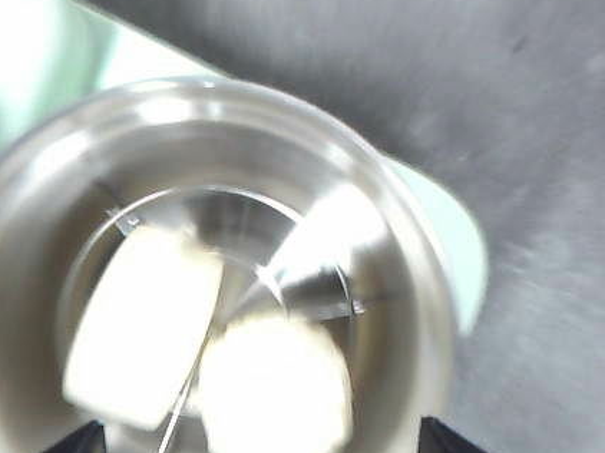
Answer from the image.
### In the photo, is the smooth cream bun at (144, 323) right or left of the pleated round bun at (277, 400)?
left

### Will moving the gripper forward by 1 inch overshoot the smooth cream bun at (144, 323) at the fingertips? Yes or no?
no

### Does the pleated round bun at (277, 400) need to move down or up in the image so that it reaches the smooth cream bun at (144, 323)?
up

